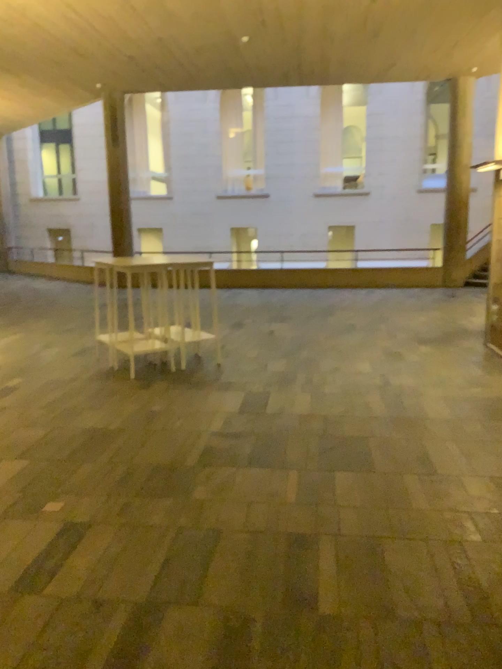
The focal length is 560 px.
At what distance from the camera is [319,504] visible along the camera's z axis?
312 centimetres

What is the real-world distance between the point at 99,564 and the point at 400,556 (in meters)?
1.39

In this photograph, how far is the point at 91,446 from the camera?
395cm

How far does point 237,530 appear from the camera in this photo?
2861 mm

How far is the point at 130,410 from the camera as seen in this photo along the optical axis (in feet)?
15.1

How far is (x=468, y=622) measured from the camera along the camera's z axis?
7.17 feet

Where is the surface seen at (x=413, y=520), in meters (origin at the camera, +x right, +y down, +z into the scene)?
(0.85, 1.01, 2.93)

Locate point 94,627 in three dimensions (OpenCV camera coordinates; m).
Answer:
(-0.61, 1.17, 2.18)

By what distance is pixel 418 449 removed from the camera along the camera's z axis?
382 centimetres

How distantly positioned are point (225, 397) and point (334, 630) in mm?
2801

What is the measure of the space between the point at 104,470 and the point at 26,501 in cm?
53

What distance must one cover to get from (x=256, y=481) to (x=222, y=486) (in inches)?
8.5

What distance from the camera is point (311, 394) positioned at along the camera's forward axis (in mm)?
4879

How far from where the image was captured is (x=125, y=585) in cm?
243

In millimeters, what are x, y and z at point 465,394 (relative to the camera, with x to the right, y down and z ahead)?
(1869, 585, 4852)

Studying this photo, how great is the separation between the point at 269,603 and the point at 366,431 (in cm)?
205

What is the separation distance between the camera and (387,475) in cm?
345

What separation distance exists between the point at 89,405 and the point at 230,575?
8.55 feet
